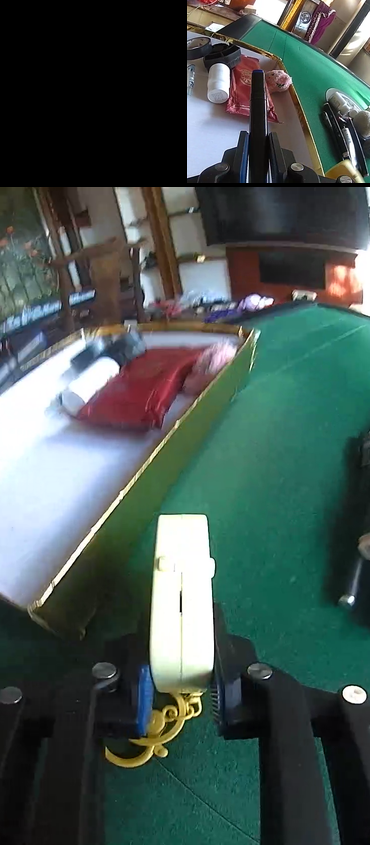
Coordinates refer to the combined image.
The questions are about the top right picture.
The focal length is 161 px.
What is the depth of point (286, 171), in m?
0.079
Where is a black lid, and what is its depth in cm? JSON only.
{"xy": [222, 56], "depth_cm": 24.8}
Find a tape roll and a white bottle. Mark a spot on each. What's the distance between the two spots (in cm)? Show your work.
Tape roll: pixel (195, 47), depth: about 25.0 cm
White bottle: pixel (218, 82), depth: about 21.6 cm
Difference in the image plane: about 8.4 cm
Depth difference = 25.0 - 21.6 = 3.4 cm
Distance = sqrt(difference in the image plane^2 + depth difference^2) = sqrt(8.4^2 + 3.4^2) = 9.1 cm
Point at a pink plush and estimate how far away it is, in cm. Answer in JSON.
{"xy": [278, 84], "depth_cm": 28.7}
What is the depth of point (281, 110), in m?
0.280
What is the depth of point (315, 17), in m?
1.123
